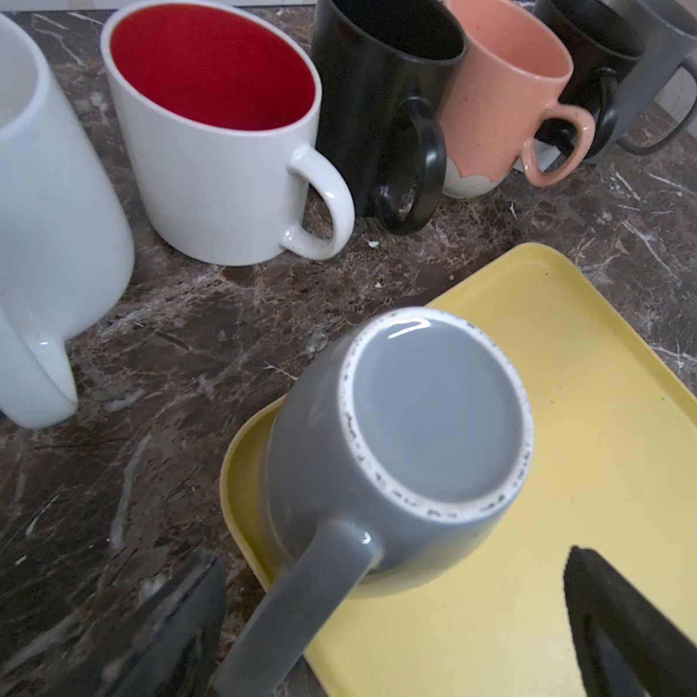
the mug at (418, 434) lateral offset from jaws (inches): right by 0.2
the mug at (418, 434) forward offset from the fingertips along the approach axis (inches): 0.5
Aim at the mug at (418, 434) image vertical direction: up
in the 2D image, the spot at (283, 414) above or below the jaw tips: above
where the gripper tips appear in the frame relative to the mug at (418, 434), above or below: below
